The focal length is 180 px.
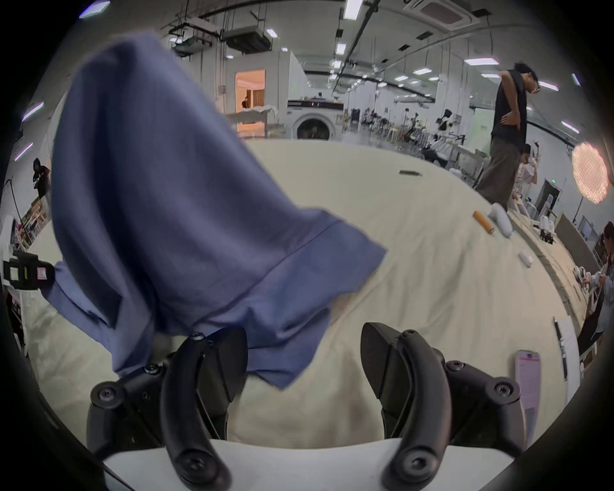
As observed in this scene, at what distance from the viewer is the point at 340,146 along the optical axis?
68.5cm

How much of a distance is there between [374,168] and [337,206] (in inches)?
11.11

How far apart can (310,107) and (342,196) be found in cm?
174.3

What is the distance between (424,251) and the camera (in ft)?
0.697

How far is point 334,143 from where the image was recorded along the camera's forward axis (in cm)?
73.7

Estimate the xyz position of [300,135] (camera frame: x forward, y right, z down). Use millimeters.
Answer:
(1755, -71, -1213)

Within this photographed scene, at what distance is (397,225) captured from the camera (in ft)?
0.832

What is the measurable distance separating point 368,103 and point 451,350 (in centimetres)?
809.9

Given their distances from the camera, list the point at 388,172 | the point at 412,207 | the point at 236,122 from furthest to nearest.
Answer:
the point at 236,122 > the point at 388,172 > the point at 412,207

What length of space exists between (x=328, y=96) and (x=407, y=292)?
25.808ft

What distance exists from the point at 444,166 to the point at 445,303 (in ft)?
16.431

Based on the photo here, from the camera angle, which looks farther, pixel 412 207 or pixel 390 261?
pixel 412 207

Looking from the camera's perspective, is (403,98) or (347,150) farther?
(403,98)

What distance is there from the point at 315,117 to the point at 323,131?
215 millimetres

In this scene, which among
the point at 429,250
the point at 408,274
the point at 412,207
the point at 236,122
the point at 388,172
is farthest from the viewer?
the point at 236,122

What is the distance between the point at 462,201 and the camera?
388 millimetres

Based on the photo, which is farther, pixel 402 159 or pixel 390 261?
pixel 402 159

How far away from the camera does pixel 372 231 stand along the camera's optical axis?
0.238m

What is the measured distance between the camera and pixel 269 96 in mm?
4790

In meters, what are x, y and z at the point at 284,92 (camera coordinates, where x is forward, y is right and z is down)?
(4.714, -0.767, -5.248)

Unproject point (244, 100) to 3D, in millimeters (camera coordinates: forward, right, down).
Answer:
(4974, -2292, -5327)

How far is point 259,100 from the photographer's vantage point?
5.073 m

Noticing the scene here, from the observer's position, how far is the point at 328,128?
5.335 feet
